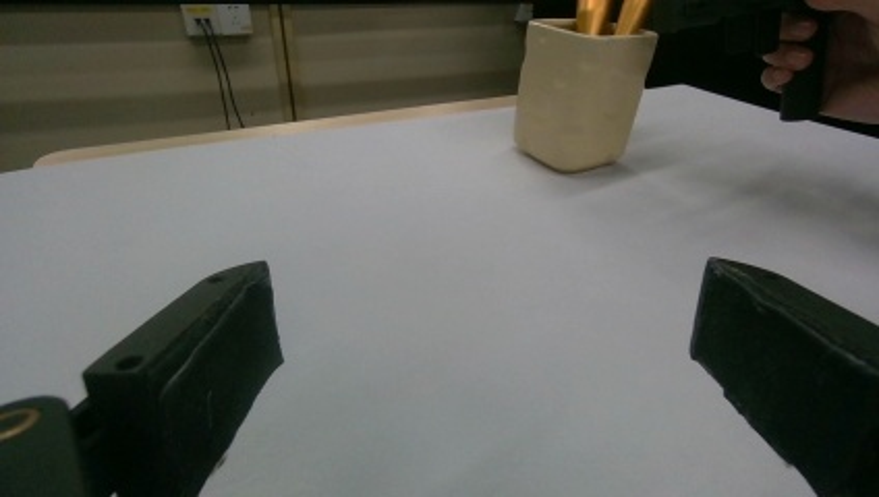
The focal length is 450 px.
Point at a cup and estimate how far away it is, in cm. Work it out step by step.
Position in the image: (583, 71)
Opposite edges: (570, 170), (592, 35)
Size in pixels = sqrt((592 - 570)^2 + (170 - 35)^2) = 137 px
True size: about 10.2 cm
Distance = focal length * true size / size in pixels = 450 * 10.2 / 137 = 33.5 cm
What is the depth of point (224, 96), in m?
1.330
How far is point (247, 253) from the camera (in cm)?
26.7
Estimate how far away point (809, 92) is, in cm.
31.8
